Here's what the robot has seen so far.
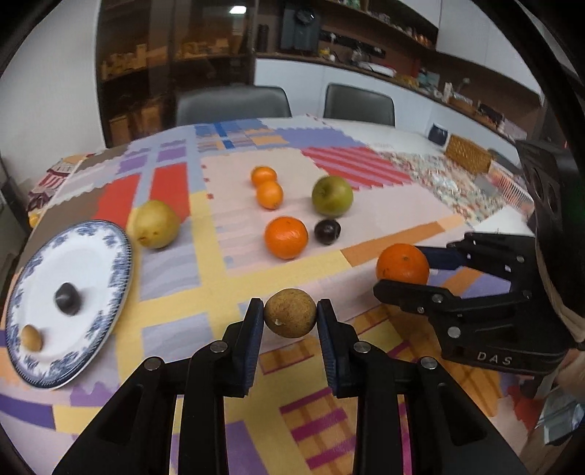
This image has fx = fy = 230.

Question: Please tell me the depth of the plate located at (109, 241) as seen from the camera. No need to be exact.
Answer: Looks like 19 cm.

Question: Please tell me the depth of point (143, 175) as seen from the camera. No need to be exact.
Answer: Close to 31 cm.

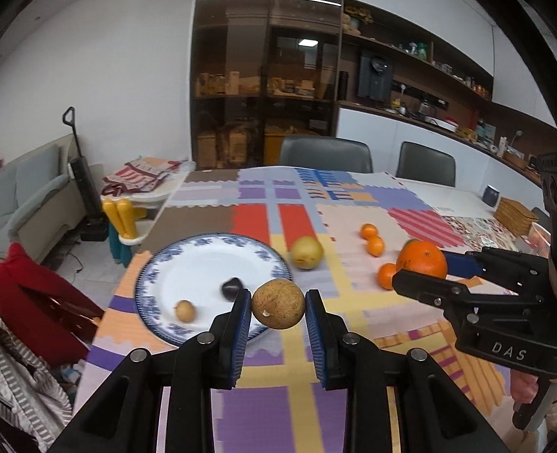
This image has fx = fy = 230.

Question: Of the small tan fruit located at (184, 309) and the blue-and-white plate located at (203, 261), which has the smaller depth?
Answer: The small tan fruit is closest.

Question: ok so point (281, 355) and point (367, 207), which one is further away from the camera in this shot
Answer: I think point (367, 207).

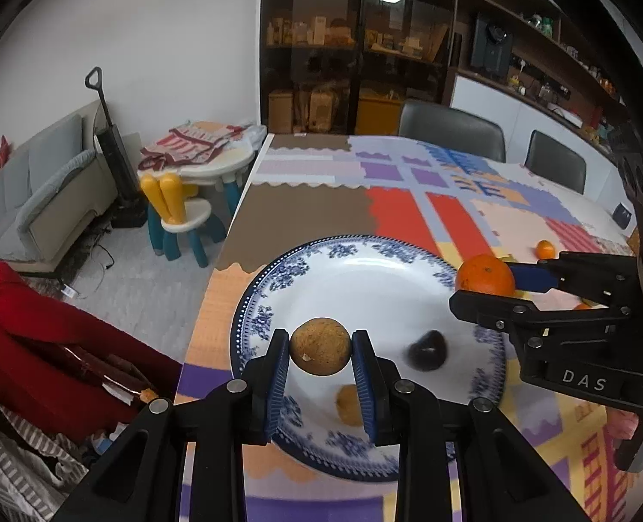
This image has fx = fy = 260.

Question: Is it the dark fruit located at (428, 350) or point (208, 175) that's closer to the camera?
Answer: The dark fruit located at (428, 350), I think.

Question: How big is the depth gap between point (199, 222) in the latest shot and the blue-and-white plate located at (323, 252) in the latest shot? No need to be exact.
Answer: Point (199, 222) in the latest shot sits 84 cm further back.

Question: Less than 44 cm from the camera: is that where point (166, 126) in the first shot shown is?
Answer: No.

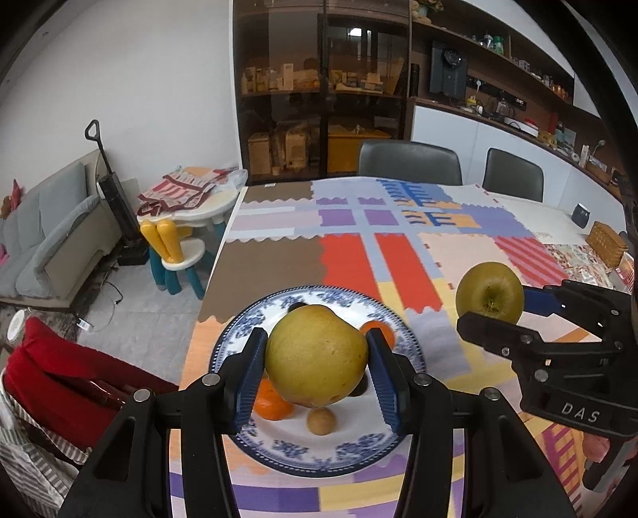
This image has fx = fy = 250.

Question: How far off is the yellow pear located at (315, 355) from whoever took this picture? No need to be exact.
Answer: Depth: 9 cm.

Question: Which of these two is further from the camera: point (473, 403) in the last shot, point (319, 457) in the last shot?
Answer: Point (319, 457) in the last shot is deeper.

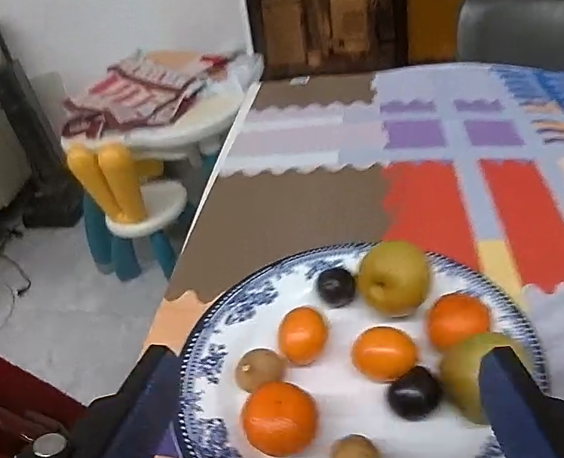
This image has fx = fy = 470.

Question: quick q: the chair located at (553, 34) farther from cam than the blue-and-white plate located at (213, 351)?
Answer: Yes.

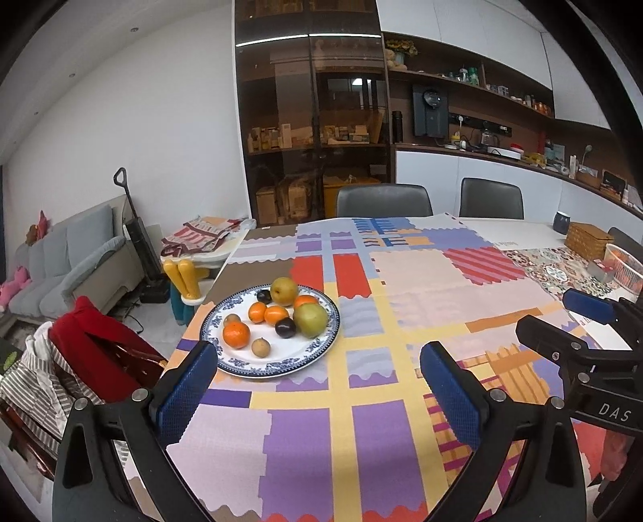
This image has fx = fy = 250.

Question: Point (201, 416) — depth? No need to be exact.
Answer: Around 23 cm.

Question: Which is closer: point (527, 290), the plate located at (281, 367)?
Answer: The plate located at (281, 367).

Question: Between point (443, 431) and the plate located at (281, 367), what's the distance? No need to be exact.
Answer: Somewhere around 20 cm.

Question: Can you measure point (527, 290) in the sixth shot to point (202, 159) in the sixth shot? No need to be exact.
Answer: That's roughly 187 cm.

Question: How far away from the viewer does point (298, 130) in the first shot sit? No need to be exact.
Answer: That's 52 cm.

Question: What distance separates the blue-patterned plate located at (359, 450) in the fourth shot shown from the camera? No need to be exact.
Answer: Estimated at 16 cm.

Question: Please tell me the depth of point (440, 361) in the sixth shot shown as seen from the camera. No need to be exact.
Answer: Looks like 9 cm.

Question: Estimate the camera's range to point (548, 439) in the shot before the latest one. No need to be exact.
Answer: Close to 7 cm.

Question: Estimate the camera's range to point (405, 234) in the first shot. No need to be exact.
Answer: I'd say 26 cm.

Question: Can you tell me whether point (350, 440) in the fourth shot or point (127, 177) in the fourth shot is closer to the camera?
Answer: Point (350, 440) in the fourth shot is in front.

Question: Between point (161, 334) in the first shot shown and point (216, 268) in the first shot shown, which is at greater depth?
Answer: Point (216, 268) in the first shot shown is more distant.

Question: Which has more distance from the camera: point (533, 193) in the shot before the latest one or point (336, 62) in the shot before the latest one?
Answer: Point (336, 62) in the shot before the latest one.

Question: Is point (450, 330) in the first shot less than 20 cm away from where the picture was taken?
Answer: Yes.

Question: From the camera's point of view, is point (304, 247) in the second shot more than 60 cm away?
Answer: No.

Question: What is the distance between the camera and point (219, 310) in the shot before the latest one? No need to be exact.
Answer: Its depth is about 30 cm.

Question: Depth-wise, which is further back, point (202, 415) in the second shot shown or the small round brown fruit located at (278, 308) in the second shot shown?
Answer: The small round brown fruit located at (278, 308) in the second shot shown is the more distant one.

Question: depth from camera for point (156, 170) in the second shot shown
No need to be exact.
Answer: Somewhere near 128 cm.

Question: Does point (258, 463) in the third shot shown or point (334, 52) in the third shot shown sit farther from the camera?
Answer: Point (334, 52) in the third shot shown is further.

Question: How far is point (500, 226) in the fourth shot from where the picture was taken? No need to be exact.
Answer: Looks like 47 cm.

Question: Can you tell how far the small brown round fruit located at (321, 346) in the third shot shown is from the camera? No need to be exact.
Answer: It's 11 cm away.

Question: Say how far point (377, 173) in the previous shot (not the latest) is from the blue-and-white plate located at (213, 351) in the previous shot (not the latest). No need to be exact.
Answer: Straight line: 24 cm.

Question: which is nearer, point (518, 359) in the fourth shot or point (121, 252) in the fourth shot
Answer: Should be point (518, 359) in the fourth shot.

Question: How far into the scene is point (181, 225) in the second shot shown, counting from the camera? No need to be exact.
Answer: Roughly 42 cm.

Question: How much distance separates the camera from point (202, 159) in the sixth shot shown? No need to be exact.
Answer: 148 cm.

